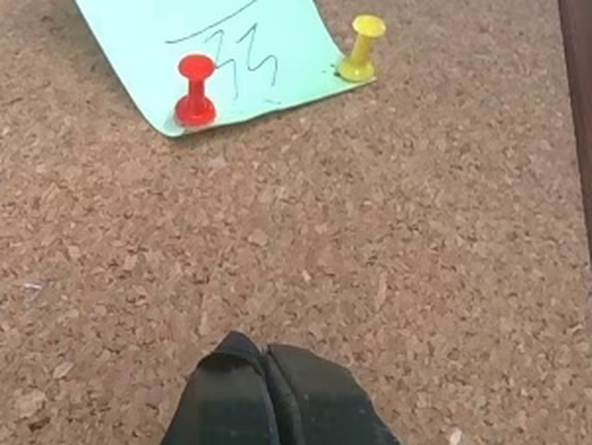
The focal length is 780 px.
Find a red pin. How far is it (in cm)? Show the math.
Location: (195, 89)
Endpoints: (195, 54), (195, 128)
Span in pixels = 128 − 54 = 74 px
Real span ≈ 1.4 cm
Depth = focal length × real span ÷ span in pixels = 780 × 1.4 ÷ 74 = 14.8 cm
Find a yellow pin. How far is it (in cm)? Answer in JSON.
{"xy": [362, 40], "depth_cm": 16.2}
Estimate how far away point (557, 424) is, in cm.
10.9
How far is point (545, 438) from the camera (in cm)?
10.7
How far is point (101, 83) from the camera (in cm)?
16.6
